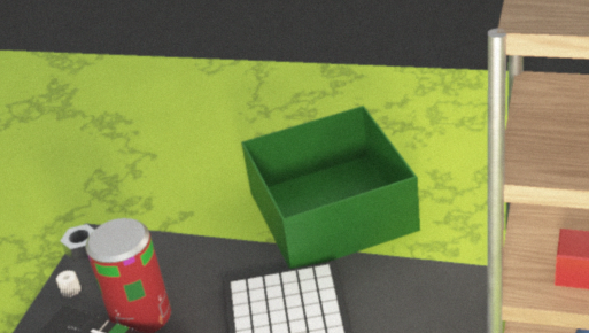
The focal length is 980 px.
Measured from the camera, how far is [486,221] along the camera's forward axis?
1.150 meters

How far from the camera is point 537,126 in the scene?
0.806 metres

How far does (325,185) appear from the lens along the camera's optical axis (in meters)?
1.233

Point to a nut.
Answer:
[76, 242]

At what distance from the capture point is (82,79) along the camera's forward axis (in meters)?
1.510

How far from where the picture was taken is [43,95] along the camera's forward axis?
1487 millimetres

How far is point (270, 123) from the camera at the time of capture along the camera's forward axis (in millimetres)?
1360

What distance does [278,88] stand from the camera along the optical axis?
1426 millimetres

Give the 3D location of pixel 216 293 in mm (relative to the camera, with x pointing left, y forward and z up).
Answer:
(88, 1110, -143)

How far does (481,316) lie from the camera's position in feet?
3.389
